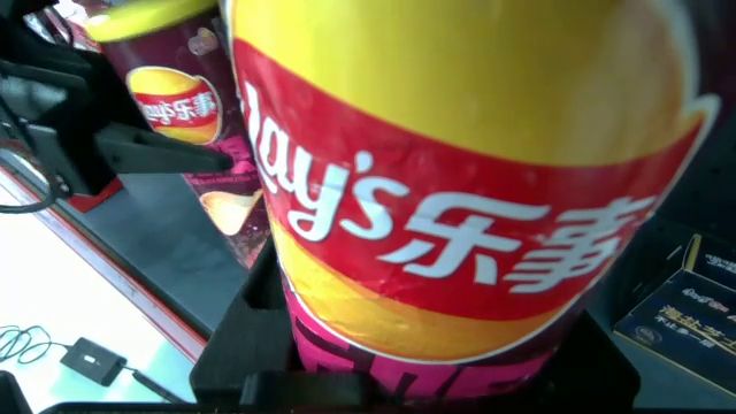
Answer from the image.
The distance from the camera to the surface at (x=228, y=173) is 0.23 metres.
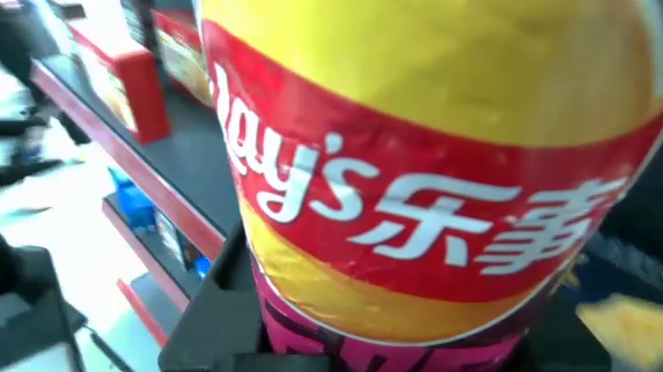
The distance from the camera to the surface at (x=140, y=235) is 1.04 metres.
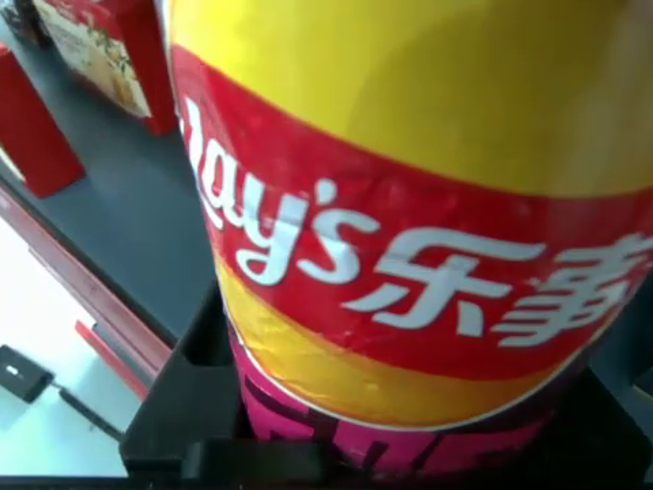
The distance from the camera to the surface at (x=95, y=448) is 1.38 metres.
